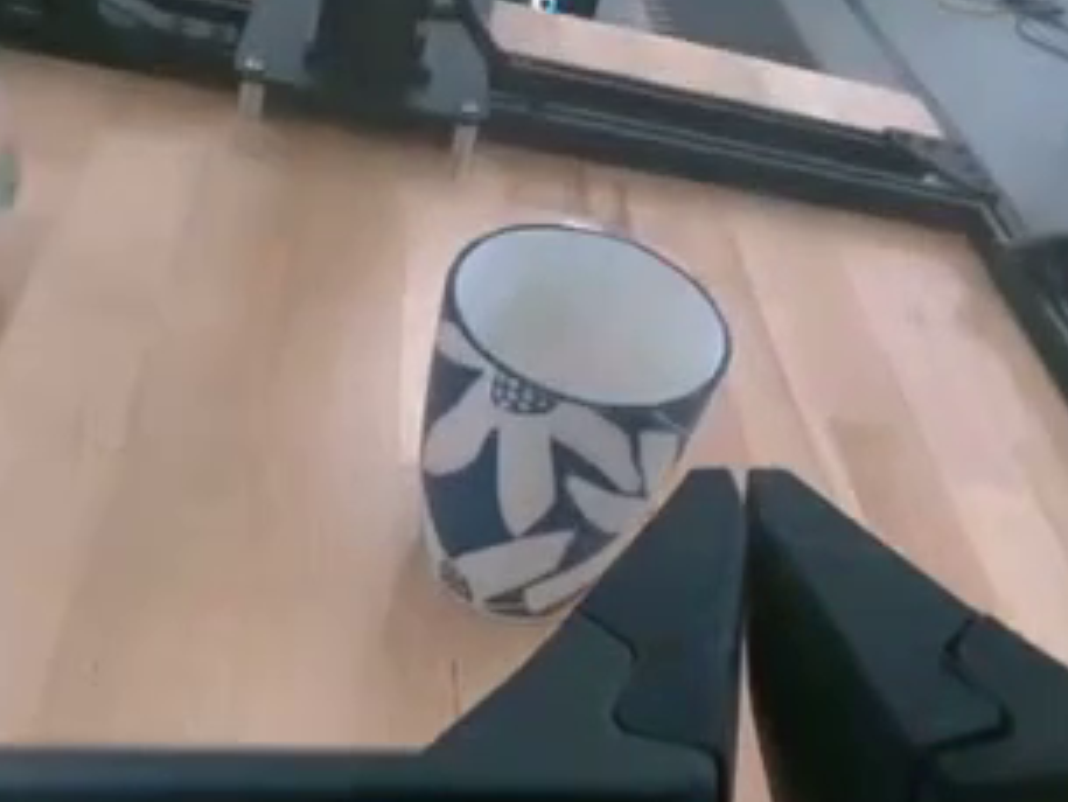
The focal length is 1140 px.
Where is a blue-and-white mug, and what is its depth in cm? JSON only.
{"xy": [565, 467], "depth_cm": 31.5}
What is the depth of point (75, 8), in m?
0.55
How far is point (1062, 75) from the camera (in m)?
4.16
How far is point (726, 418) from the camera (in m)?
0.49
